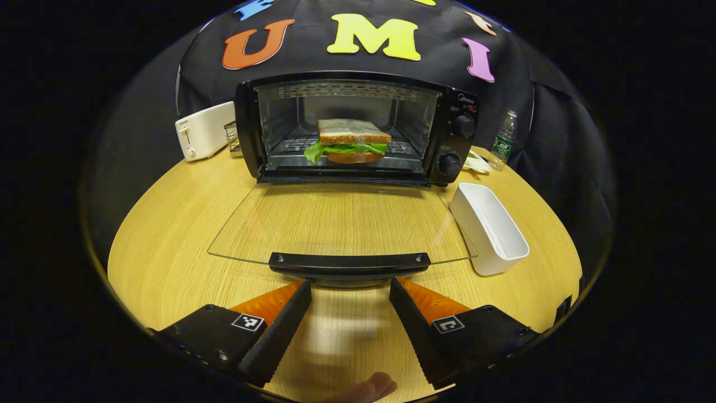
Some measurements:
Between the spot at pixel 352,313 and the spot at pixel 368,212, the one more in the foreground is the spot at pixel 352,313.
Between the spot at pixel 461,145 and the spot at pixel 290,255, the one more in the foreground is the spot at pixel 290,255.
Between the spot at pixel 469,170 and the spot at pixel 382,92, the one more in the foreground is the spot at pixel 382,92.
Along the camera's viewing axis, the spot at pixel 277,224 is 21.0cm out.
